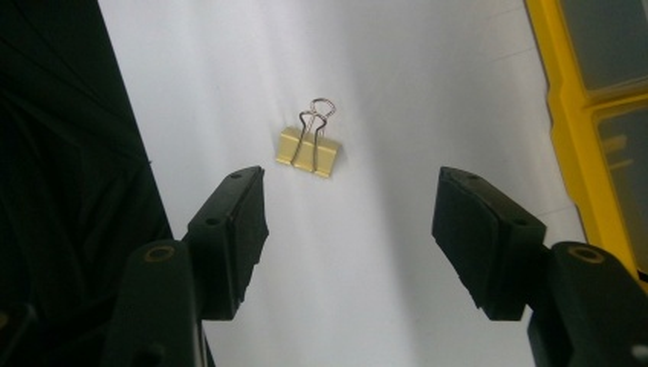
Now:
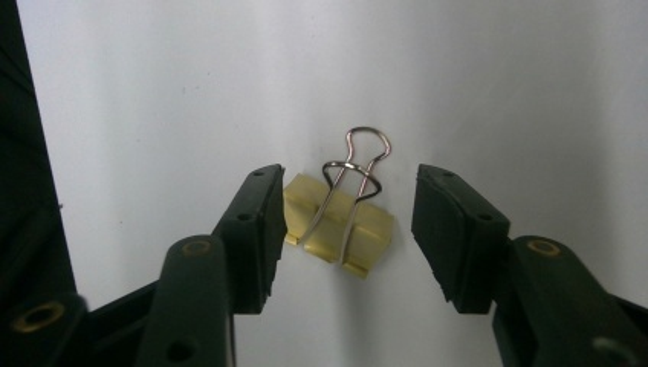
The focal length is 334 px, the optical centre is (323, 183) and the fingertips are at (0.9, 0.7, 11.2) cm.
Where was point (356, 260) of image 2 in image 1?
[321, 166]
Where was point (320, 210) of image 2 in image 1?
[300, 140]
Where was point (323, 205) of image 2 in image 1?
[301, 137]
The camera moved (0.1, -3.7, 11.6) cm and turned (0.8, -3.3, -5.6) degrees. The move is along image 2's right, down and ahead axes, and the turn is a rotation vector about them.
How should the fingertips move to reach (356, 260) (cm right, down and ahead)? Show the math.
In image 1: (321, 166)
Lens distortion: small
Without the rotation = (321, 166) rotated by (-0.8, 3.3, 5.6) degrees = (342, 171)
Parallax in y = 171 − 260 = -89 px
Pixels from centre = 171 − 183 = -12 px
Depth = (focal length × move down − pixels from centre × move ahead) ÷ parallax = (334 × (-3.7) − (-12) × 11.6) ÷ (-89) = (-1235.8 − (-139.2)) ÷ (-89) = -1096.6 ÷ (-89) = 12.3 cm
Right of the camera = (x − centre x) × depth ÷ focal length = (356 − 323) × 12.3 ÷ 334 = 1.2 cm
Down from the camera = (y − centre y) × depth ÷ focal length = (260 − 183) × 12.3 ÷ 334 = 2.8 cm
Offset = (right, down, depth) − fingertips = (1.2, 2.8, 12.3) − (0.9, 0.7, 11.2) = (0.3, 2.1, 1.1) cm
Would the fingertips close on that exact spot? no
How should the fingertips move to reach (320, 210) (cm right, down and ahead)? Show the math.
In image 1: (300, 140)
Lens distortion: small
Without the rotation = (300, 140) rotated by (-0.8, 3.3, 5.6) degrees = (323, 144)
Parallax in y = 144 − 210 = -66 px
Pixels from centre = 144 − 183 = -39 px
Depth = (focal length × move down − pixels from centre × move ahead) ÷ parallax = (334 × (-3.7) − (-39) × 11.6) ÷ (-66) = (-1235.8 − (-452.4)) ÷ (-66) = -783.4 ÷ (-66) = 11.9 cm
Right of the camera = (x − centre x) × depth ÷ focal length = (320 − 323) × 11.9 ÷ 334 = -0.1 cm
Down from the camera = (y − centre y) × depth ÷ focal length = (210 − 183) × 11.9 ÷ 334 = 1.0 cm
Offset = (right, down, depth) − fingertips = (-0.1, 1.0, 11.9) − (0.9, 0.7, 11.2) = (-1.0, 0.3, 0.7) cm
Would the fingertips close on that exact spot? maybe
